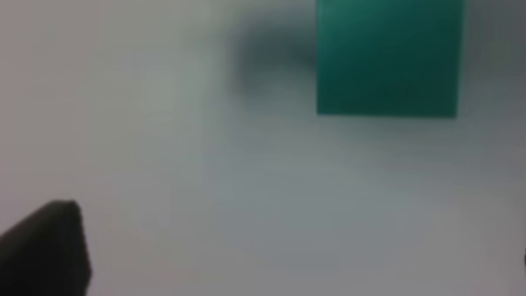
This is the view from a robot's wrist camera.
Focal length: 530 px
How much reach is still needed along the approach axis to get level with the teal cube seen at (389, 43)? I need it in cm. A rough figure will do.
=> around 5cm
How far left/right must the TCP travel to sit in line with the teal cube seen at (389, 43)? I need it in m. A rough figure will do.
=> right 0.03m
